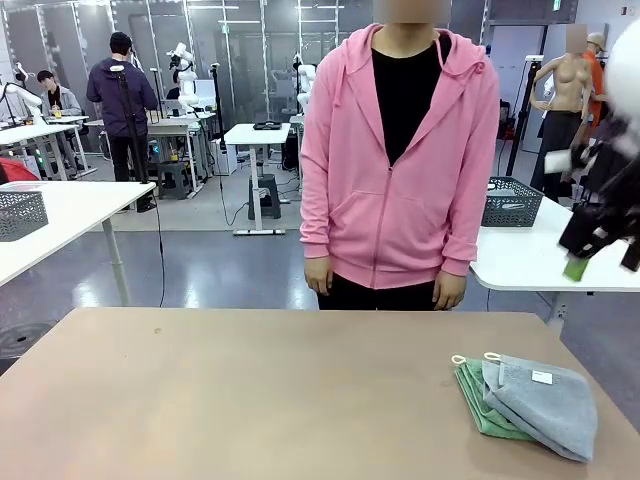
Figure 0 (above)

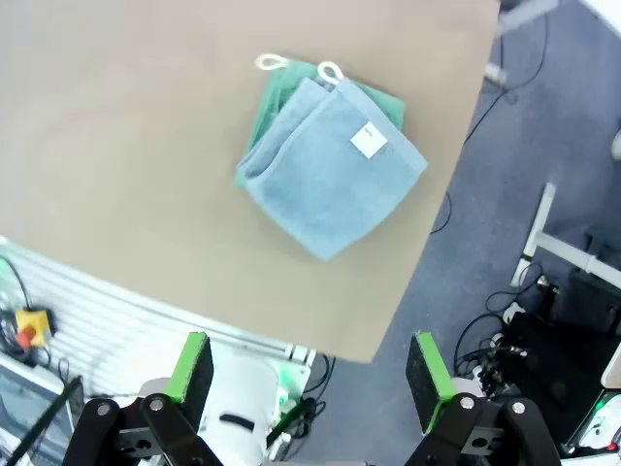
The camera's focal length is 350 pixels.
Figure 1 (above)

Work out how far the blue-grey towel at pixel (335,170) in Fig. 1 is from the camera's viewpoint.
0.417 m.

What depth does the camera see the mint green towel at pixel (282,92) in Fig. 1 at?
0.400 m.

